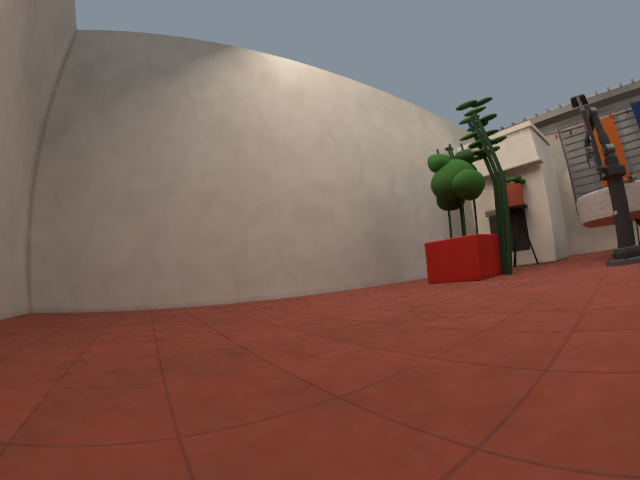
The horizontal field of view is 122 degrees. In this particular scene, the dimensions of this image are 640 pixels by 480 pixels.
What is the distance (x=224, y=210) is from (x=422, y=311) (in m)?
2.387

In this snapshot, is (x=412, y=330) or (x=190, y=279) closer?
(x=412, y=330)

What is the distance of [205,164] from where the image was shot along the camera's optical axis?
3.069 m

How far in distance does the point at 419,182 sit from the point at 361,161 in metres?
1.337

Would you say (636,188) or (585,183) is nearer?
(636,188)

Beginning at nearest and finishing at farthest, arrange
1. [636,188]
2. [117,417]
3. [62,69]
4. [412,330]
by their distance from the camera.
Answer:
1. [117,417]
2. [412,330]
3. [636,188]
4. [62,69]

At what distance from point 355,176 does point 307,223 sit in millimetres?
1104

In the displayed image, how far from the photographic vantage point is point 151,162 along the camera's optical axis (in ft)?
8.993

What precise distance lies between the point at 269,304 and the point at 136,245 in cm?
143.9

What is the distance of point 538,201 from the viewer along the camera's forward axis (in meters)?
3.818

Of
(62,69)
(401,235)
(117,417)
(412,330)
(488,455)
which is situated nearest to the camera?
(488,455)

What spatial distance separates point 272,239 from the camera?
339.0 cm

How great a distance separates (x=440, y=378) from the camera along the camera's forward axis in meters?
0.543

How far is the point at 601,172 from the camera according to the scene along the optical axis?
1.808 m

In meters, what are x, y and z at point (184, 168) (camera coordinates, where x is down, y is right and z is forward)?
(-0.762, -1.444, 2.935)

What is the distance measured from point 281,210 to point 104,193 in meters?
1.997

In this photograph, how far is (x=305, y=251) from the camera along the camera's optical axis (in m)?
3.601

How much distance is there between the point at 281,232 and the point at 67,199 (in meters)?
2.404

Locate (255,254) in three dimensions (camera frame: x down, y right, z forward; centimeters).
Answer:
(15.9, -70.7, 325.4)

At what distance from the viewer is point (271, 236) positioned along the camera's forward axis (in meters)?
3.389

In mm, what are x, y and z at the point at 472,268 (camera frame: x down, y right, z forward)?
(292, 1562, 2813)

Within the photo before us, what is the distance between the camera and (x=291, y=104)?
3.795m

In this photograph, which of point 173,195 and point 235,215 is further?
point 235,215
